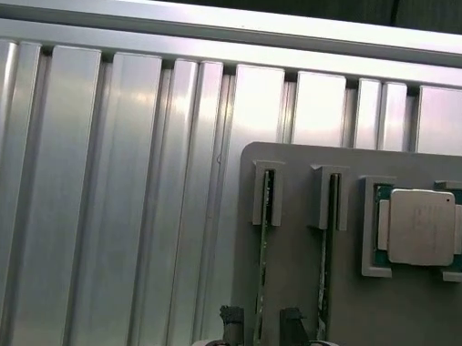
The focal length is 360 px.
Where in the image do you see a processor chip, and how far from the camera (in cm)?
[420,226], 19.9 cm

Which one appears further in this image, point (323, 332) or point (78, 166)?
point (78, 166)

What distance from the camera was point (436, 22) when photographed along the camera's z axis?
43.92 inches

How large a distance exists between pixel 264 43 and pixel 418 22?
1.116 metres

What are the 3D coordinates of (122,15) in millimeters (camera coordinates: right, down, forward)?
(-70, -102, 237)

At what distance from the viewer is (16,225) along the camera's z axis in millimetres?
227

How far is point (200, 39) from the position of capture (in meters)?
0.236

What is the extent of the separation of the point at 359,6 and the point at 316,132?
42.42 inches

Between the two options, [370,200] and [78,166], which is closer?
[370,200]

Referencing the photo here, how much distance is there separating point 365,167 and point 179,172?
0.378 ft

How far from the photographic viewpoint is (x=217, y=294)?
0.218m

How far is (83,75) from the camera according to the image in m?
0.235

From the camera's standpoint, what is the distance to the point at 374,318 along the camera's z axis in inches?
8.16

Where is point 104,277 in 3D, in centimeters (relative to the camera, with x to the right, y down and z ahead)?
(-7.8, 6.5, 22.2)

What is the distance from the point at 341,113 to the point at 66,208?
7.24 inches

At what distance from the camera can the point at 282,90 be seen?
0.231 metres

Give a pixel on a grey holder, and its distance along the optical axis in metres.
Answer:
(409, 327), 0.207 metres

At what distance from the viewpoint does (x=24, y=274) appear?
0.224 meters
